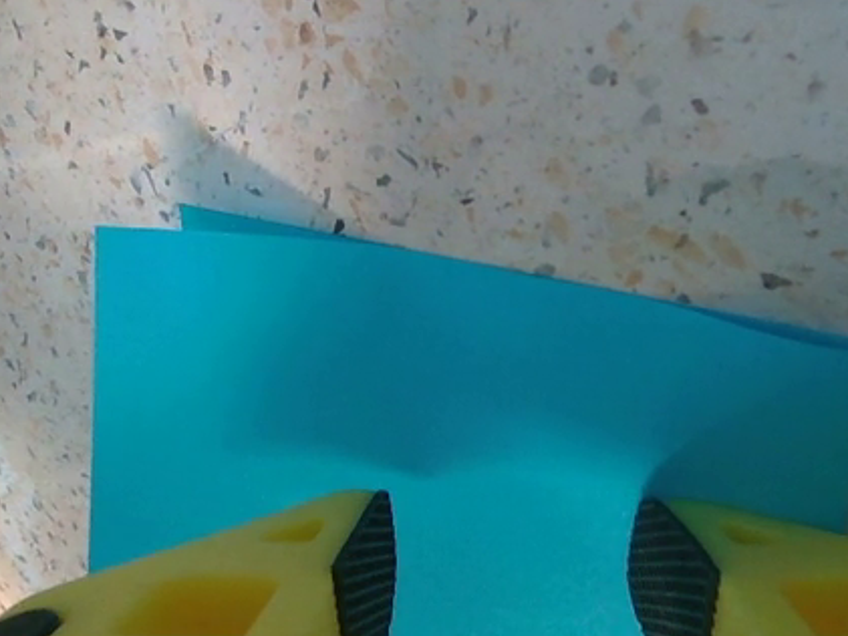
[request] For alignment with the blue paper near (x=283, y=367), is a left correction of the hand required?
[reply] yes
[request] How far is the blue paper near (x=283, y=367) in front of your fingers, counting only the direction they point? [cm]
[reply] Close to 2.4cm.
